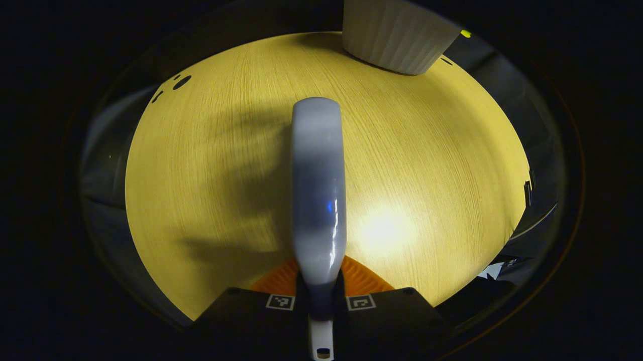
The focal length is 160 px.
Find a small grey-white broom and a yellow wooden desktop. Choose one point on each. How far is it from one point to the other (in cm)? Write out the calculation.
Small grey-white broom: pixel (319, 190), depth ≈ 11.0 cm
Yellow wooden desktop: pixel (427, 150), depth ≈ 17.3 cm
Offset in the image plane ≈ 15.0 cm
Depth offset = 17.3 - 11.0 = 6.3 cm
Straight-line distance = sqrt(offset in the image plane^2 + depth offset^2) = sqrt(15.0^2 + 6.3^2) = 16.3 cm
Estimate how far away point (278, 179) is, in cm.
15.8
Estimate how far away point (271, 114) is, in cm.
16.9
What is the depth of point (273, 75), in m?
0.179
